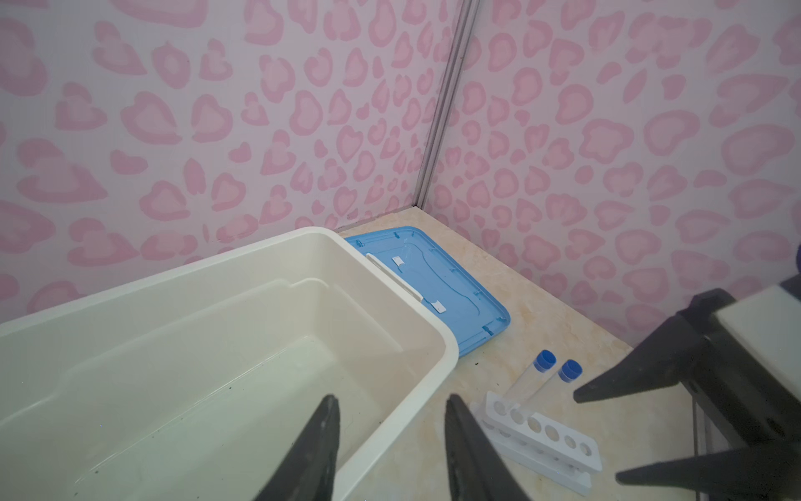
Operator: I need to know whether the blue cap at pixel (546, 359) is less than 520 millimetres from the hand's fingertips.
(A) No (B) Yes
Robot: B
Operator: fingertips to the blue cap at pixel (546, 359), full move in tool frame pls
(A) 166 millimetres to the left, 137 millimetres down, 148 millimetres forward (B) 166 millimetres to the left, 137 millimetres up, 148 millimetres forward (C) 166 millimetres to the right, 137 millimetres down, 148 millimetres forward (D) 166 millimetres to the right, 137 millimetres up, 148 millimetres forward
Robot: C
